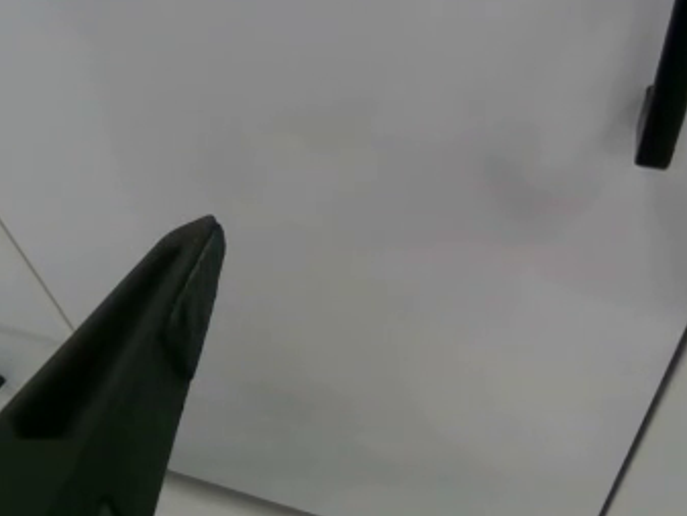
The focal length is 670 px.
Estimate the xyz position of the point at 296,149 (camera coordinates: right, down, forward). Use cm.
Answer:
(-1.9, -4.6, 28.7)

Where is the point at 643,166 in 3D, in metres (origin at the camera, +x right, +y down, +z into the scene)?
(0.109, -0.033, 0.229)

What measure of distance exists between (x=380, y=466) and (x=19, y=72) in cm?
33.2

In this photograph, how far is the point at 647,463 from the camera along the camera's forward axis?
35.7 cm

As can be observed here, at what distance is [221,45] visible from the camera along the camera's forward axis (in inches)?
10.27

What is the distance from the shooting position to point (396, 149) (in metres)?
0.266

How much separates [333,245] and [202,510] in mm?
452

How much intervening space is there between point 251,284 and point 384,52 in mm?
175

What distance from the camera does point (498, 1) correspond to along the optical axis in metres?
0.206

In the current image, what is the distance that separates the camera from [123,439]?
0.087m

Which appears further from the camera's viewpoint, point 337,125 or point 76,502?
point 337,125

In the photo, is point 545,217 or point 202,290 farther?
point 545,217

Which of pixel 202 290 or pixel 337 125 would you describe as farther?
pixel 337 125

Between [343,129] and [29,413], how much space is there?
0.662 ft

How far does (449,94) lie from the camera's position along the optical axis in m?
0.238

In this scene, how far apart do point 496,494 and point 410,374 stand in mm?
133

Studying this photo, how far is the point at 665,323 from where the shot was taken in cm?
27.8

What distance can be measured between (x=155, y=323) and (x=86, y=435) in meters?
0.022

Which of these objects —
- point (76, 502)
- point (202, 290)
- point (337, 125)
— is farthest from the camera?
point (337, 125)

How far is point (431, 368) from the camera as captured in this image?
14.47 inches

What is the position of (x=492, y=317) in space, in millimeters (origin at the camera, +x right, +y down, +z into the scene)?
(73, 29, 318)

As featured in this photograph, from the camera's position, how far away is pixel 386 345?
1.205 ft

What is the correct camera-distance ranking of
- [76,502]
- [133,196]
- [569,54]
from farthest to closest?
[133,196] > [569,54] > [76,502]
